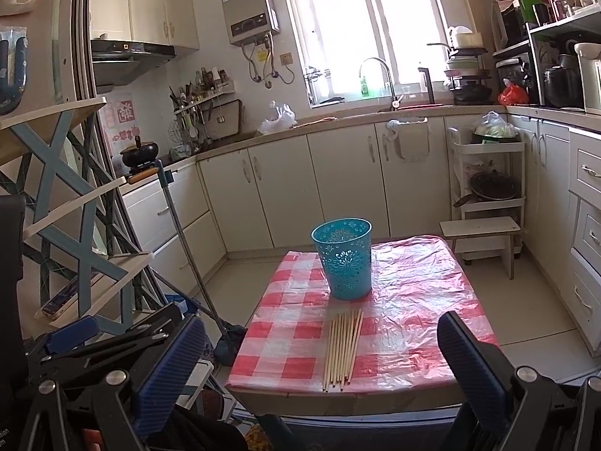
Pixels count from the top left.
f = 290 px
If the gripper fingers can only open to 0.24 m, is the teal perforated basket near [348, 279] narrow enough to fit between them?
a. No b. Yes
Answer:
b
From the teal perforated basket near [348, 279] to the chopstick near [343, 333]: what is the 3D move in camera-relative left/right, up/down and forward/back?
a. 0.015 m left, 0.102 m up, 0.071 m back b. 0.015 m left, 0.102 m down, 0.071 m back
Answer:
b
